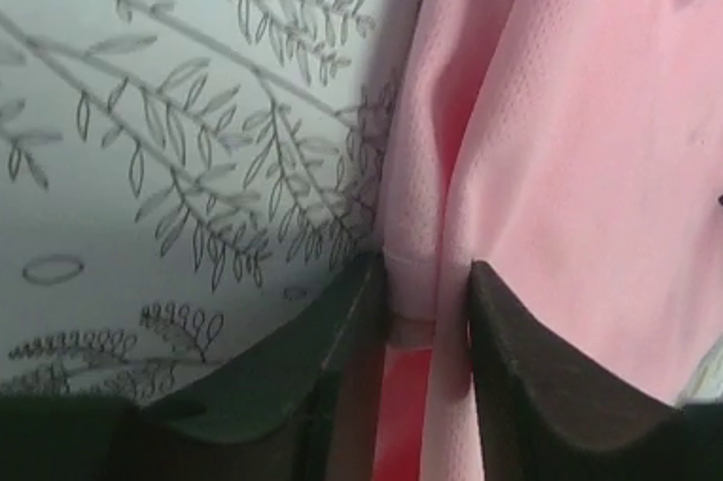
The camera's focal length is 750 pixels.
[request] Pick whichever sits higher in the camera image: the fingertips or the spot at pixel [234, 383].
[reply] In the camera image, the fingertips appear higher than the spot at pixel [234, 383].
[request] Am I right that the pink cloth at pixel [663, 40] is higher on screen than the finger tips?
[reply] Yes.
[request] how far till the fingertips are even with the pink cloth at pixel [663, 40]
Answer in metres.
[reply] Roughly 0.079 metres.
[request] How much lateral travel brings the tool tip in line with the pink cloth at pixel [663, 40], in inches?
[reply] Probably 2.6 inches right.
